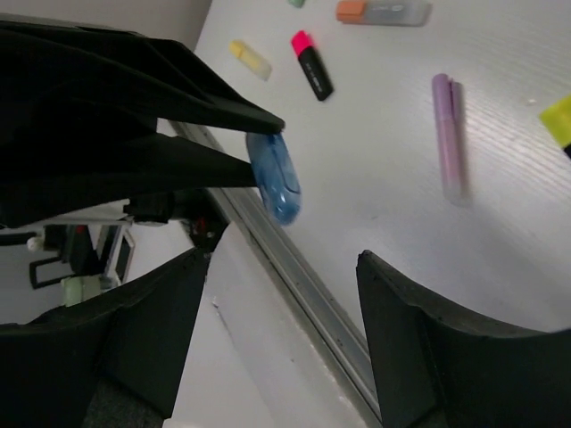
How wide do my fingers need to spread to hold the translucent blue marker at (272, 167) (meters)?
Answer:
About 0.020 m
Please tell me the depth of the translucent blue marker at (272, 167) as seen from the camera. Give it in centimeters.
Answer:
About 16.9 cm
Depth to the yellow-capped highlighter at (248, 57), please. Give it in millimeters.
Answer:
About 560 mm
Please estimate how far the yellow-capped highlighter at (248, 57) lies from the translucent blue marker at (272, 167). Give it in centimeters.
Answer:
About 45.6 cm
